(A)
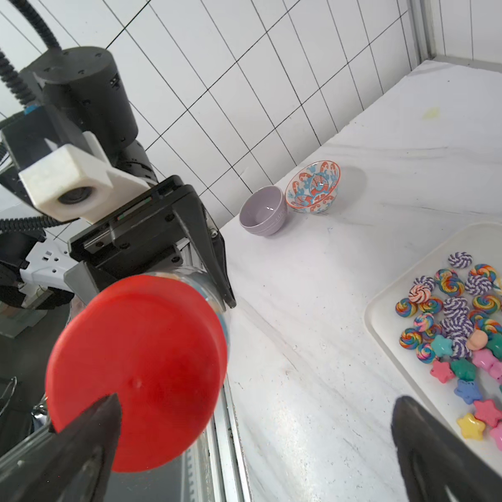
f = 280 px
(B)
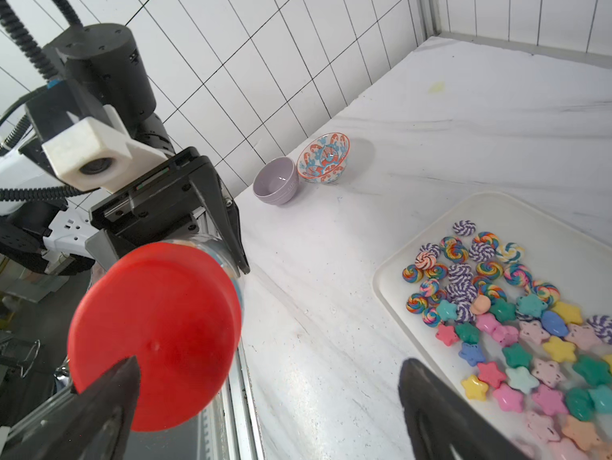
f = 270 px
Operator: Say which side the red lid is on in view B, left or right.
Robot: Left
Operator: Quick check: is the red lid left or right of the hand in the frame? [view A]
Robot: Left
